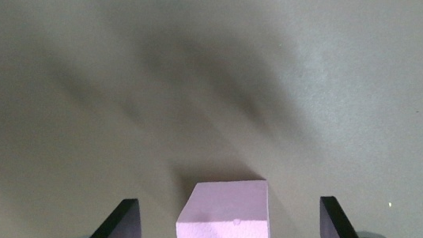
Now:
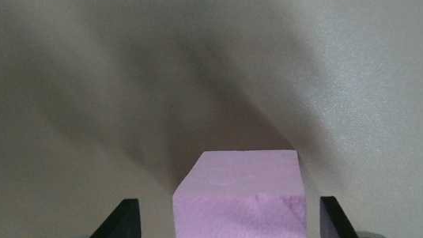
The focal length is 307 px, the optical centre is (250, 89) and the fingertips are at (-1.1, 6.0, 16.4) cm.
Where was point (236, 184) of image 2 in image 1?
[220, 212]
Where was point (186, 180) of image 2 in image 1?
[185, 208]
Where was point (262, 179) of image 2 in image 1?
[239, 208]
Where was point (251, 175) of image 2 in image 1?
[232, 204]
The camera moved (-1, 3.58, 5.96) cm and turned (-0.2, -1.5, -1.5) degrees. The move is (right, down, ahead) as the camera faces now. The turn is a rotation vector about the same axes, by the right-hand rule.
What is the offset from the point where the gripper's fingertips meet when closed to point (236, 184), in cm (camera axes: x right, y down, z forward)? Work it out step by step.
In image 1: (220, 212)
Lens distortion: small
Without the rotation = (220, 212) rotated by (0.2, 1.5, 1.5) degrees = (225, 210)
Parallax in y = 210 - 184 = 26 px
Pixels from centre = 210 - 89 = 121 px
Depth = (focal length * move down - pixels from centre * move ahead) / parallax = (307 * 3.58 - 121 * 5.96) / 26 = (1099.06 - 721.16) / 26 = 377.9 / 26 = 14.5 cm
Right of the camera = (x - centre x) * depth / focal length = (236 - 250) * 14.5 / 307 = -0.7 cm
Down from the camera = (y - centre y) * depth / focal length = (184 - 89) * 14.5 / 307 = 4.5 cm
From the fingertips = (right, down, depth) - fingertips = (-0.7, 4.5, 14.5) - (-1.1, 6.0, 16.4) = (0.4, -1.5, -1.9) cm
Between the fingers? maybe
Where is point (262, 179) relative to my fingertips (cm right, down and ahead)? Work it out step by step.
In image 1: (239, 208)
Lens distortion: small
Without the rotation = (239, 208) rotated by (0.2, 1.5, 1.5) degrees = (244, 206)
Parallax in y = 206 - 179 = 27 px
Pixels from centre = 206 - 89 = 117 px
Depth = (focal length * move down - pixels from centre * move ahead) / parallax = (307 * 3.58 - 117 * 5.96) / 27 = (1099.06 - 697.32) / 27 = 401.74 / 27 = 14.9 cm
Right of the camera = (x - centre x) * depth / focal length = (262 - 250) * 14.9 / 307 = 0.6 cm
Down from the camera = (y - centre y) * depth / focal length = (179 - 89) * 14.9 / 307 = 4.4 cm
From the fingertips = (right, down, depth) - fingertips = (0.6, 4.4, 14.9) - (-1.1, 6.0, 16.4) = (1.7, -1.6, -1.5) cm
Between the fingers? maybe
